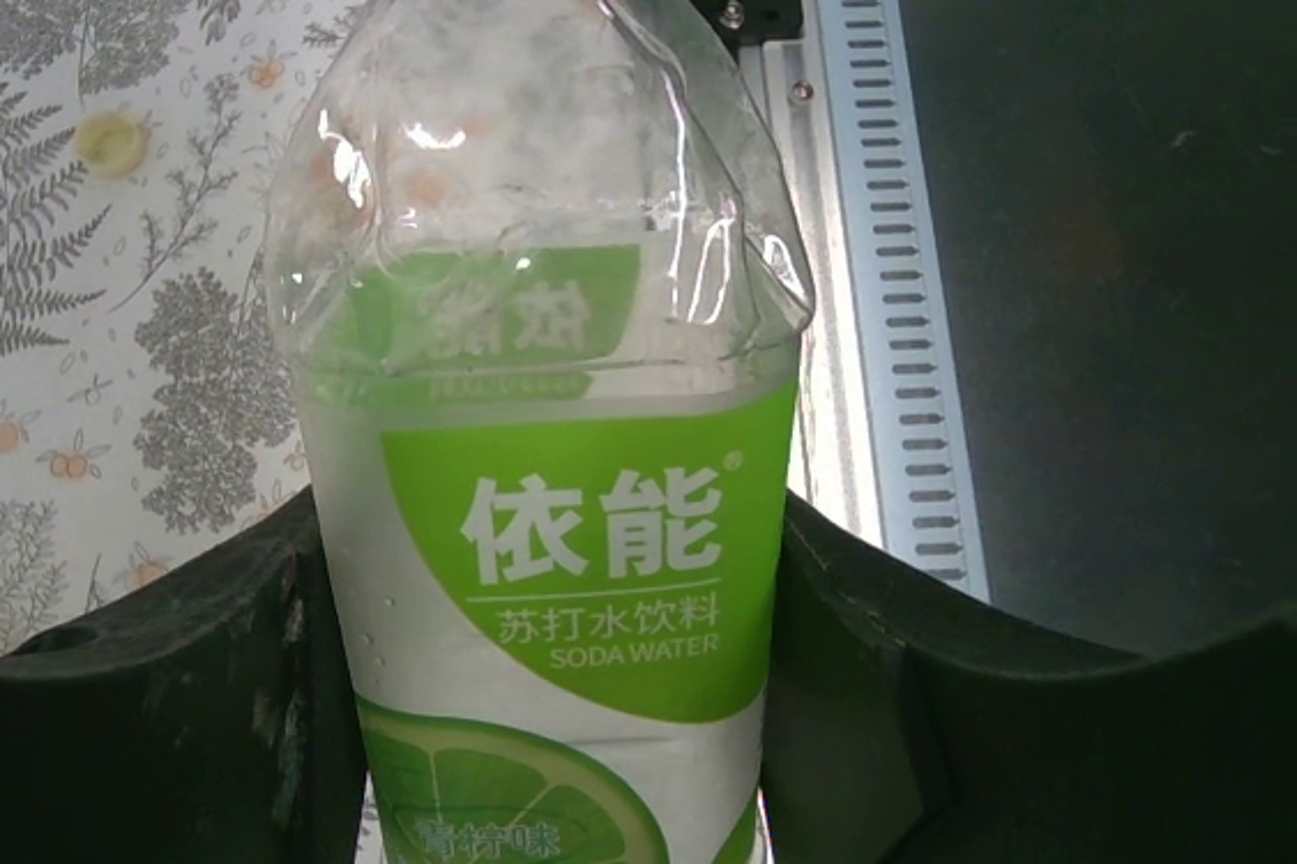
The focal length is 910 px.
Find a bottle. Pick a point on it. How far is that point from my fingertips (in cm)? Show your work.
Where the fingertips would meet: pixel (558, 473), depth ≈ 14.9 cm
Bottle: pixel (537, 259), depth ≈ 8.2 cm
Forward = object depth - fingertip depth = 8.2 - 14.9 = -6.7 cm
Right of the fingertips ≈ -0.2 cm
Down from the fingertips ≈ -2.8 cm
Straight-line distance = √(forward² + right² + down²) = √((-6.7)² + (-0.2)² + (-2.8)²) = 7.3 cm
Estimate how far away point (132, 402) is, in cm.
40.3
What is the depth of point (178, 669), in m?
0.067
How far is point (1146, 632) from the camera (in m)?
0.364
